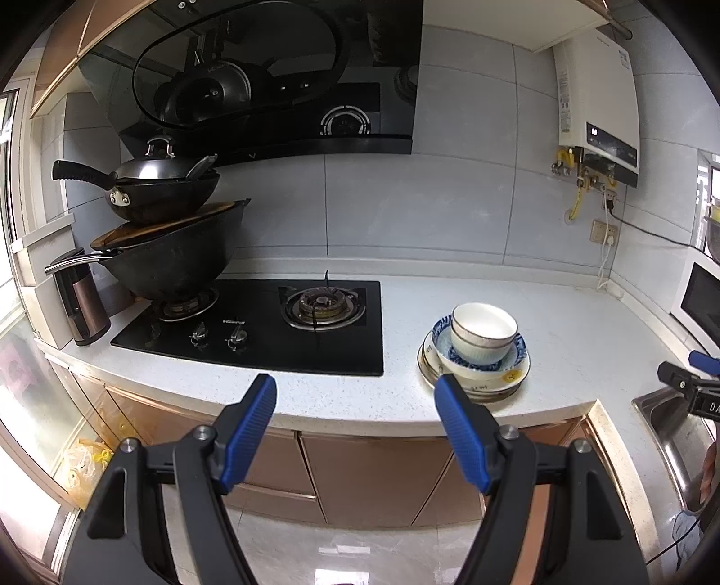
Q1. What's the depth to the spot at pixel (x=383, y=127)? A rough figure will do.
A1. About 0.61 m.

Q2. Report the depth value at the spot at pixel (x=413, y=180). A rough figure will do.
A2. The camera is 0.74 m from the spot at pixel (x=413, y=180).

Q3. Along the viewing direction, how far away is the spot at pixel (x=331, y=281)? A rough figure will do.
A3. Close to 0.82 m.

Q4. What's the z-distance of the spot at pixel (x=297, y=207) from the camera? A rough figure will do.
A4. Approximately 0.79 m.

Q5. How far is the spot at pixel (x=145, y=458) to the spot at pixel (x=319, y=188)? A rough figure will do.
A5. Just about 0.81 m.

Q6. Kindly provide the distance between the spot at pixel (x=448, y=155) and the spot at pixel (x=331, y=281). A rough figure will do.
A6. I'd say 0.51 m.

